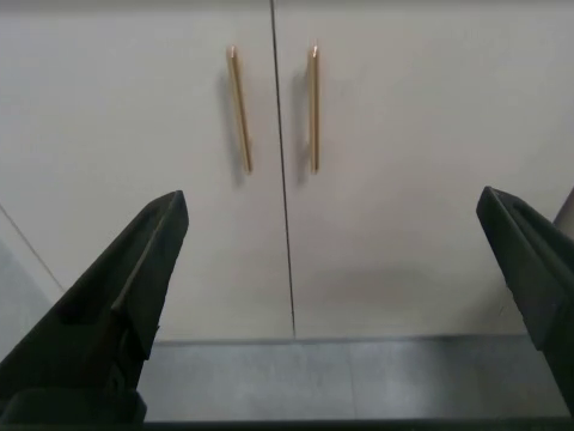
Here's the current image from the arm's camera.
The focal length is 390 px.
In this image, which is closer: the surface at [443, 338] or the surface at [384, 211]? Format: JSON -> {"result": "surface at [384, 211]"}
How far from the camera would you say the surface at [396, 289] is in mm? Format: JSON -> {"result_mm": 636}
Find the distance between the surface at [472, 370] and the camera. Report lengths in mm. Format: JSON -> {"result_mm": 807}
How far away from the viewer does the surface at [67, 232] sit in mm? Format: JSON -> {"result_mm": 563}
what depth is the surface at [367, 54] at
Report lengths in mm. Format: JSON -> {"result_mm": 372}
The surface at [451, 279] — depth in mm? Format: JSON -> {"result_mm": 619}
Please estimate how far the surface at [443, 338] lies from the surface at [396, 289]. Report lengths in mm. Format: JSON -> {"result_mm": 314}
